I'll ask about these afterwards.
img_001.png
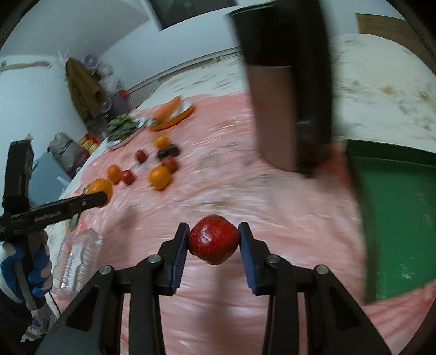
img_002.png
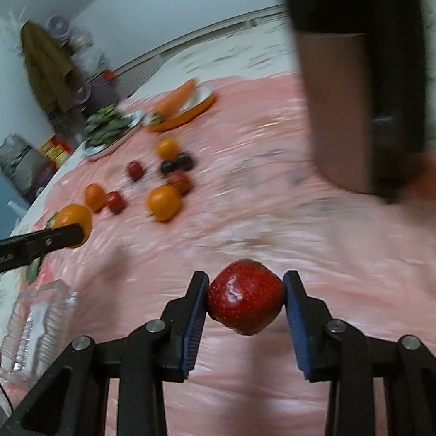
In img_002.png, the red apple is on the left.
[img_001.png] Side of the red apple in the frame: left.
